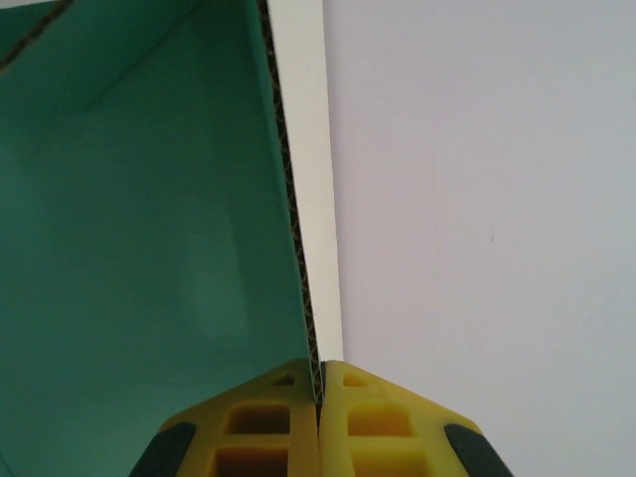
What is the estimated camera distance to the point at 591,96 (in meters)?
0.35

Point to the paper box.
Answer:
(149, 248)

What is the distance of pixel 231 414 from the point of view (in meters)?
0.07

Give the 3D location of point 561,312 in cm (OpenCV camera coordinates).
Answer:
(25.9, 8.0, 41.2)

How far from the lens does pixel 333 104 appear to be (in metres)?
0.43

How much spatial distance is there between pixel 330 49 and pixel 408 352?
1.238 ft

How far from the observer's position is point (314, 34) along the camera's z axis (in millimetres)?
380

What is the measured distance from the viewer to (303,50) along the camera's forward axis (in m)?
0.36

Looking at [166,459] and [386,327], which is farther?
[386,327]

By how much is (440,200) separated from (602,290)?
186 millimetres

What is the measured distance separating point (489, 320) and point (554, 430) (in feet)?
0.53

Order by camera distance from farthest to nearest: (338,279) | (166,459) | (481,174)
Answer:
(338,279)
(481,174)
(166,459)

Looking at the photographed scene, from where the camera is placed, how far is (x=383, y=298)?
49.3 cm

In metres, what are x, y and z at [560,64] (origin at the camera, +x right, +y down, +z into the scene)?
(0.217, -0.157, 0.347)

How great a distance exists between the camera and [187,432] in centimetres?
6.2

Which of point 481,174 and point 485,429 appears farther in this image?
point 485,429

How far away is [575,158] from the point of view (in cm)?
36.5

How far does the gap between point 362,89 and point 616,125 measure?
240 mm
